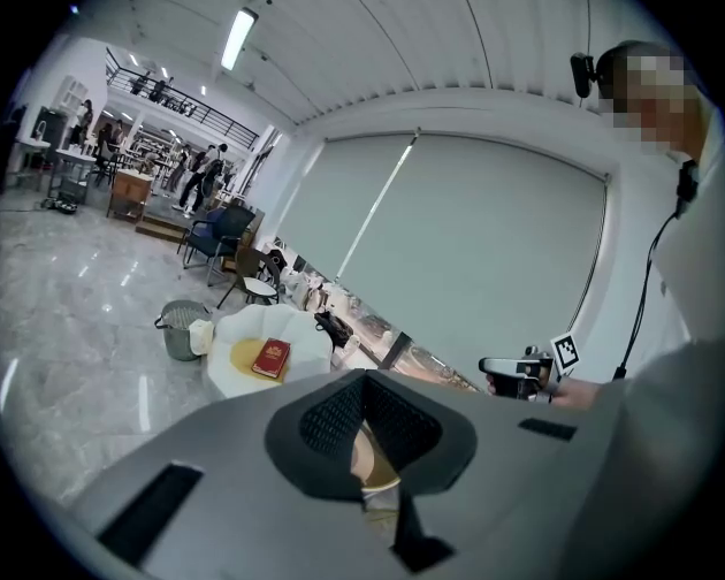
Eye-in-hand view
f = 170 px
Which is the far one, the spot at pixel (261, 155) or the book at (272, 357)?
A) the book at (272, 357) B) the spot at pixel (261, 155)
B

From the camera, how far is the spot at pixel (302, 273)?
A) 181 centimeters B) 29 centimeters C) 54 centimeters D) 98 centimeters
A

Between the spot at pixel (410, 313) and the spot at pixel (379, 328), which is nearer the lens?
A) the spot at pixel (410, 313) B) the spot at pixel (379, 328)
A

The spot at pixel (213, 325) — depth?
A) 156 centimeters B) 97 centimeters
B

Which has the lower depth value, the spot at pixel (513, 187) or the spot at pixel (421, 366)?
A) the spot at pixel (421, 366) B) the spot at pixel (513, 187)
B

